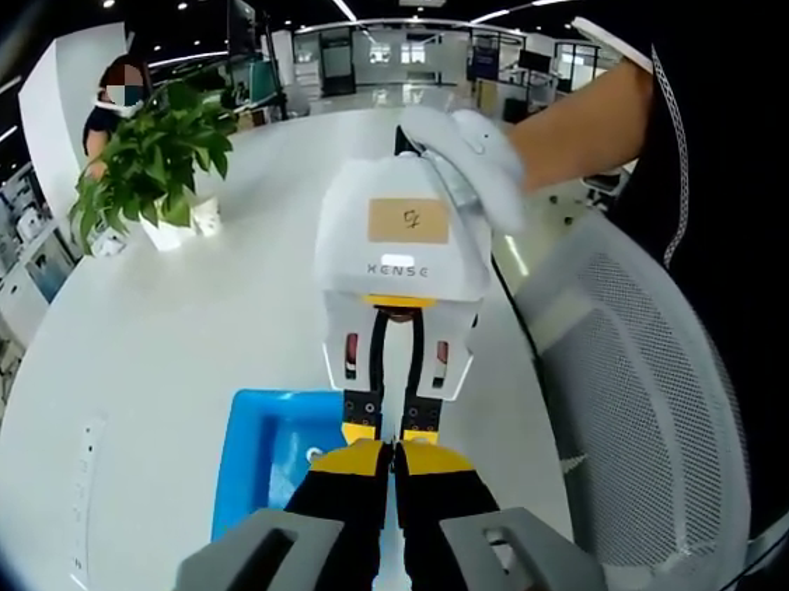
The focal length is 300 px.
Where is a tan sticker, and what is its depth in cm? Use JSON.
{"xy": [407, 221], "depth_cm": 9.1}
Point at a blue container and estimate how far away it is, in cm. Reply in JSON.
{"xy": [276, 426], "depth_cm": 26.5}
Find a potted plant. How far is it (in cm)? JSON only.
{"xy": [167, 146], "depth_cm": 33.2}
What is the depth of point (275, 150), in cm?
89.1
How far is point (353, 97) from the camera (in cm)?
413.4
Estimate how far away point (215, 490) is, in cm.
21.5
